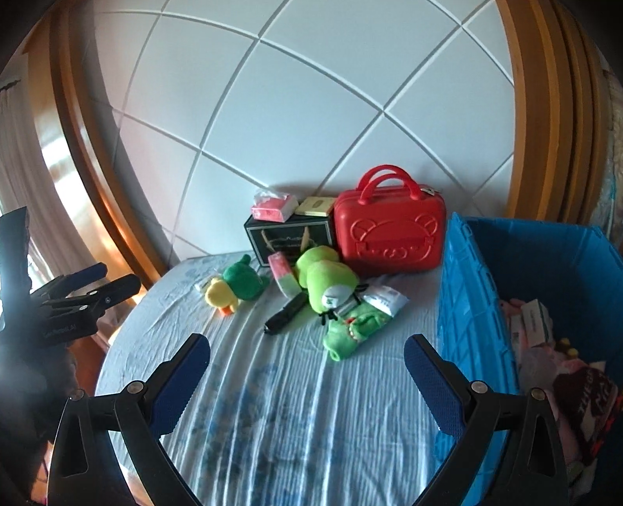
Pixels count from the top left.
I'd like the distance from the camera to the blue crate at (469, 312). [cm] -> About 23.3 cm.
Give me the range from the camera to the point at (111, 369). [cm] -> 56.1 cm or so.
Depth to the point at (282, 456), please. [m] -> 0.347 m, roughly.
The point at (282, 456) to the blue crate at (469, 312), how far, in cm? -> Straight line: 42.7 cm.
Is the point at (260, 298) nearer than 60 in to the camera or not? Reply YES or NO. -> YES
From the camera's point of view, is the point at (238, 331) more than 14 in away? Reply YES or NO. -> YES
